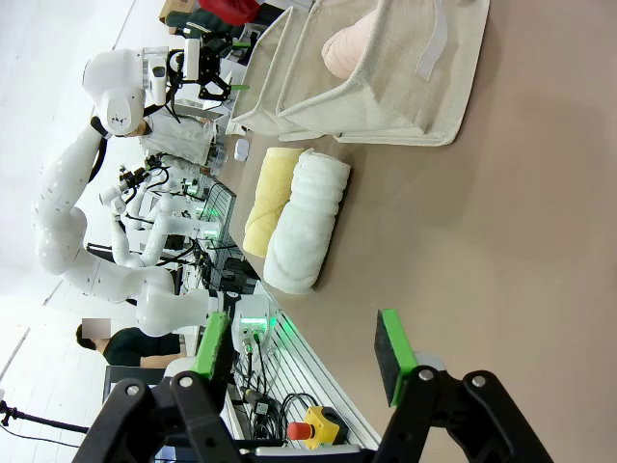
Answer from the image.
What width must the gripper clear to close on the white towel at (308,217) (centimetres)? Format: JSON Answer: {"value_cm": 7.9}
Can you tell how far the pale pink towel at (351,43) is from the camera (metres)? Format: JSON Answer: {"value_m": 0.418}
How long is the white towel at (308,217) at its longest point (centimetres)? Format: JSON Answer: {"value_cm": 20.7}
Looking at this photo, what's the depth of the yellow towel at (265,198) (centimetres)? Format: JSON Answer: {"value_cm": 65.4}
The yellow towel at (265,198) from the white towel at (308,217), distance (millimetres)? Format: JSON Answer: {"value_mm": 190}
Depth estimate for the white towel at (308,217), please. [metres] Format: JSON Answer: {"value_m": 0.489}
